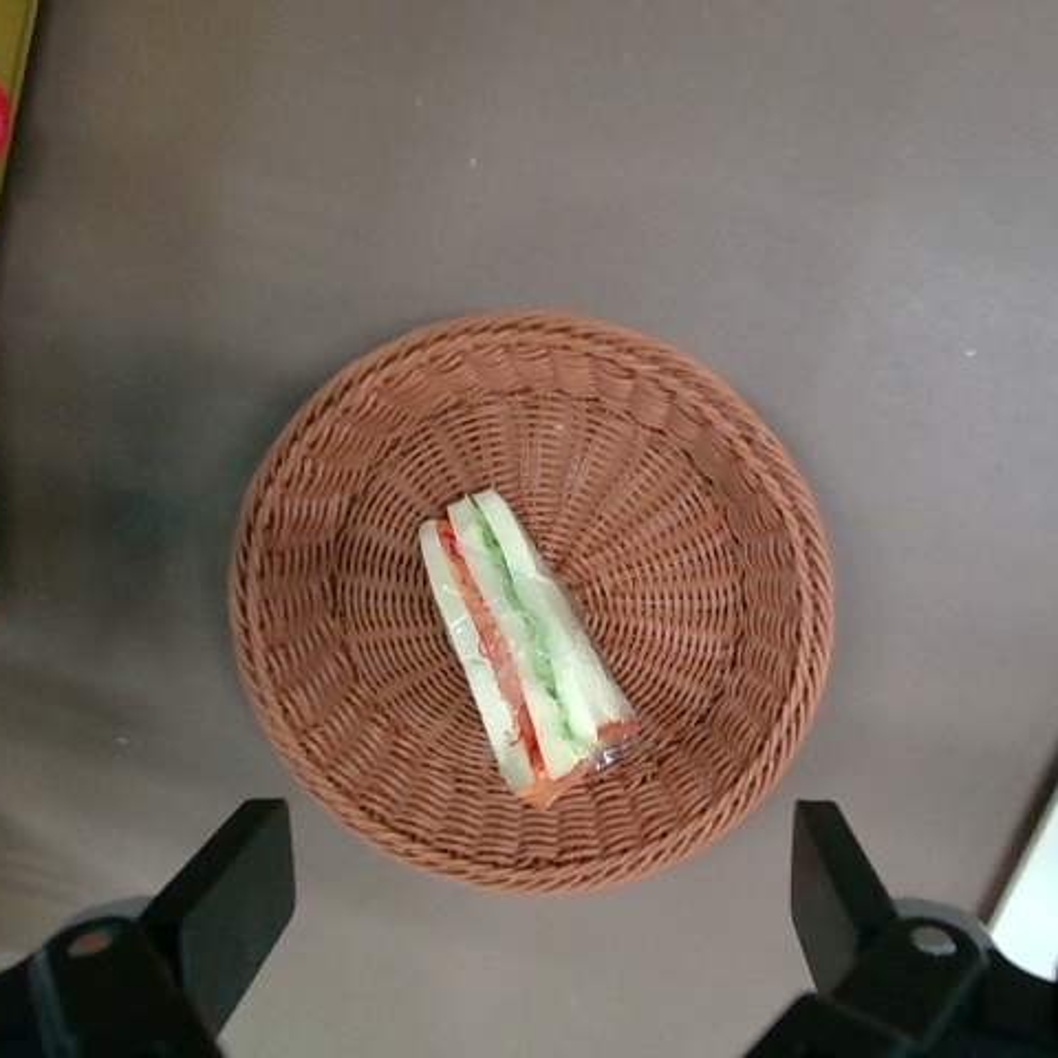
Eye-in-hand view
70 cm of clearance, enough for the round reddish-brown wicker basket near (342,463)? Write 1 for yes and 0 for no.
1

Could you estimate how far the sandwich near (519,653) is from the camera (cm)? Just the number.
37.2

